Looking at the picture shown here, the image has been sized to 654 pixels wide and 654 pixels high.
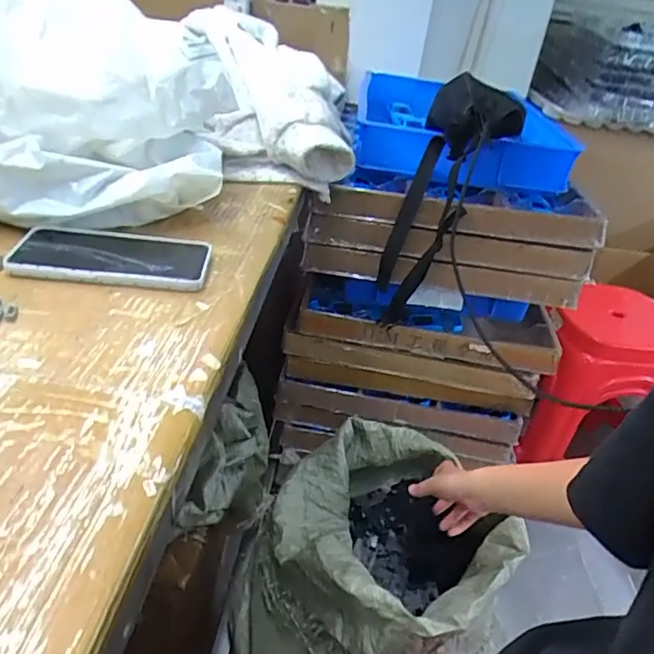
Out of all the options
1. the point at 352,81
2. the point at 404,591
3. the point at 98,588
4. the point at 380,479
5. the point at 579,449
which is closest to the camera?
the point at 98,588

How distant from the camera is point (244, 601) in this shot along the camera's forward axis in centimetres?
80.2

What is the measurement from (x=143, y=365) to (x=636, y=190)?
1.75m

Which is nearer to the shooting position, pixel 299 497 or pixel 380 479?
pixel 299 497

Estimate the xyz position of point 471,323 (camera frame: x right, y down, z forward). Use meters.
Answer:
(0.259, -0.006, 0.981)

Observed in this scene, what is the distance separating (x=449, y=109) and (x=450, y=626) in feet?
2.42

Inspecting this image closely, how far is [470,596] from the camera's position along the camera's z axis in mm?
626

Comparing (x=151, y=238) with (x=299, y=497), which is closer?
(x=151, y=238)

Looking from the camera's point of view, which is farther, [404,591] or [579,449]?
[579,449]

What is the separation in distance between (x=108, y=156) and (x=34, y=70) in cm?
16.5

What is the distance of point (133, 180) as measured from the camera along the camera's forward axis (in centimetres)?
53.4

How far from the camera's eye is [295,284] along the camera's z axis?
1005 millimetres

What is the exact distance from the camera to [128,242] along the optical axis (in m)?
0.54

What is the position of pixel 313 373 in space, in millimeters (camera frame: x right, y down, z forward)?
(-24, 87, 1028)

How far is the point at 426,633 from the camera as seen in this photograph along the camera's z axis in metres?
0.56

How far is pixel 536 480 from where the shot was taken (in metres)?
0.55

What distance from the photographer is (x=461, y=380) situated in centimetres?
99.5

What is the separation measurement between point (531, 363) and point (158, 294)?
2.329 ft

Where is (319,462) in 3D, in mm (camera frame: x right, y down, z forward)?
(-11, 208, 842)

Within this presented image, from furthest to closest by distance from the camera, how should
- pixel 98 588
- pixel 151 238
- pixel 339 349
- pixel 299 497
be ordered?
pixel 339 349 > pixel 299 497 > pixel 151 238 > pixel 98 588

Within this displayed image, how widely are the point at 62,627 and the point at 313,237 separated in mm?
726

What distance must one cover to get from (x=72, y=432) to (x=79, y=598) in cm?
11.0

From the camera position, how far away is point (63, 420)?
0.34m
